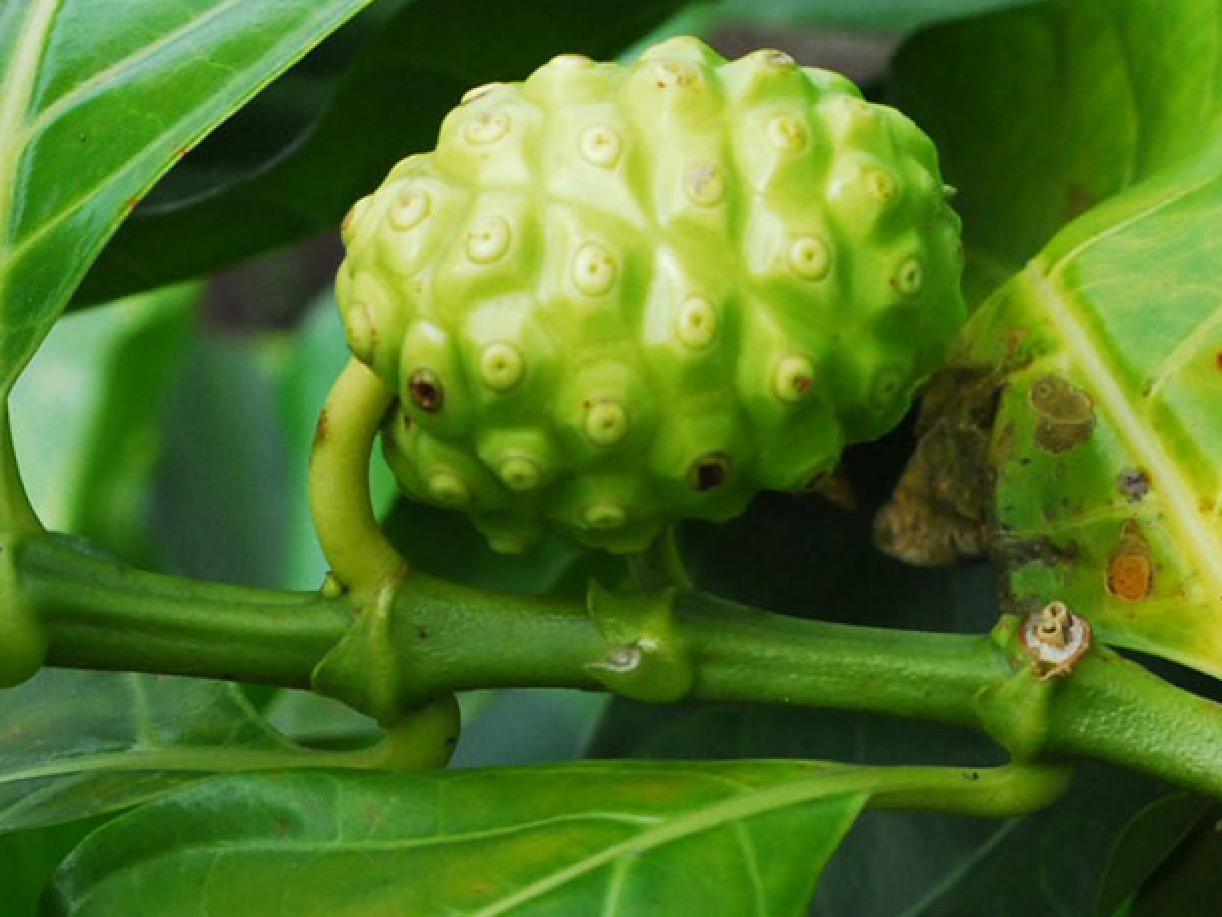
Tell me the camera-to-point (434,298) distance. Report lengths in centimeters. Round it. 34
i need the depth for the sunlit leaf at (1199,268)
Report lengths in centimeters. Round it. 38
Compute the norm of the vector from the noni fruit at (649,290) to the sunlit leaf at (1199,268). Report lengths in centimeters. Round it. 8
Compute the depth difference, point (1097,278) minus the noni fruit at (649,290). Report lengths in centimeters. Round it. 5
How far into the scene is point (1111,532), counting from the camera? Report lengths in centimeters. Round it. 37
